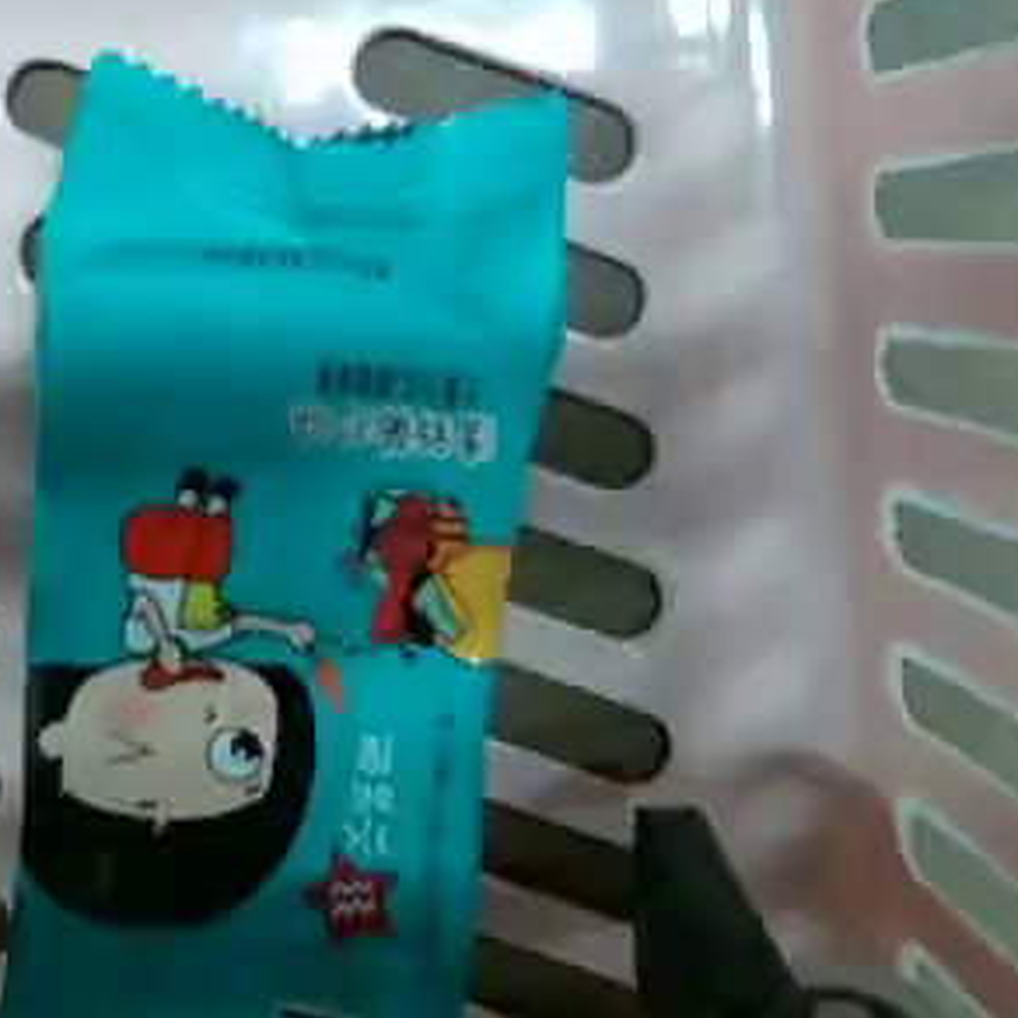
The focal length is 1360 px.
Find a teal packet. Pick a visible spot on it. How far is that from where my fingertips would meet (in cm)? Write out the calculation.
Where the fingertips would meet: at (273, 830), depth ≈ 15.6 cm
Teal packet: at (299, 334), depth ≈ 12.8 cm
Forward = object depth − fingertip depth = 12.8 − 15.6 = -2.8 cm
Right of the fingertips ≈ 0.4 cm
Down from the fingertips ≈ -5.7 cm
Distance = √(forward² + right² + down²) = √((-2.8)² + 0.4² + (-5.7)²) = 6.4 cm
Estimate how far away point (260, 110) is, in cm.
15.8
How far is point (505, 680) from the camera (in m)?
0.16
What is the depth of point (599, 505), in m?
0.16
